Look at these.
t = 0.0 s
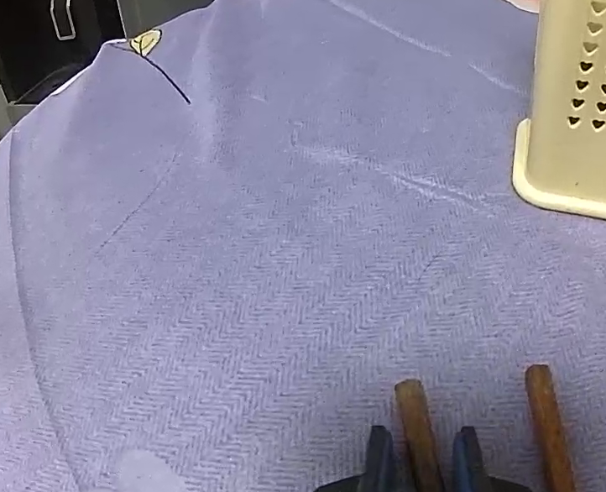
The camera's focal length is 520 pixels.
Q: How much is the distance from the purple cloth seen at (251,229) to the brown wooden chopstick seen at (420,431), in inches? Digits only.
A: 3.8
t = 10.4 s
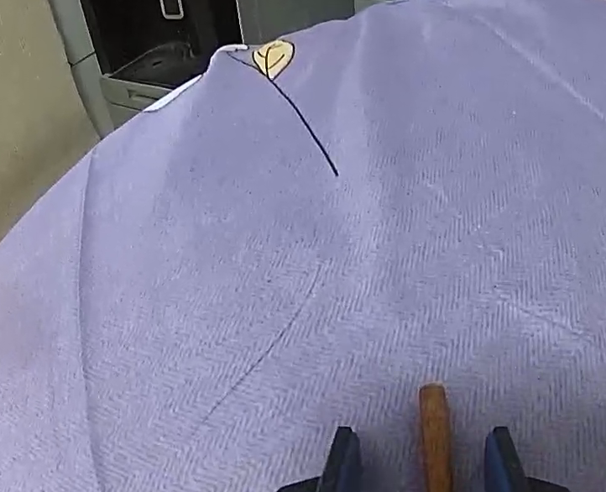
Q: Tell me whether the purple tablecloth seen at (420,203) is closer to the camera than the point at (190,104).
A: yes
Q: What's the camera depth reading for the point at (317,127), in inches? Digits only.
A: 9.0
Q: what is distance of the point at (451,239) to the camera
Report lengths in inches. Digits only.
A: 6.6
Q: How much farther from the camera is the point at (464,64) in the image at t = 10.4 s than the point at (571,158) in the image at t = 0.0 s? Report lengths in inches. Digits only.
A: 3.5
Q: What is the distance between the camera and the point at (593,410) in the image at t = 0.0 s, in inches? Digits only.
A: 4.6
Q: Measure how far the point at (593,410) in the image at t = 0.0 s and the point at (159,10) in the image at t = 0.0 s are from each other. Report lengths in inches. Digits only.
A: 29.5
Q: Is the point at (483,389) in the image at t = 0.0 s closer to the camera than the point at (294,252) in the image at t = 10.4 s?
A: yes
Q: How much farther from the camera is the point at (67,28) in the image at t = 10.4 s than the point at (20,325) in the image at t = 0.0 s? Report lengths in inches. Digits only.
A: 21.2
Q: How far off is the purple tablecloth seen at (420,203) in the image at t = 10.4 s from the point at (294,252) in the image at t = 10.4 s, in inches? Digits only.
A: 1.9
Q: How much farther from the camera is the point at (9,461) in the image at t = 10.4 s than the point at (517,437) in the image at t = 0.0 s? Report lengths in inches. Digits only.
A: 0.8
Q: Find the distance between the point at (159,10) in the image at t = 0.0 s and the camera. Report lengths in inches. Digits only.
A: 26.9
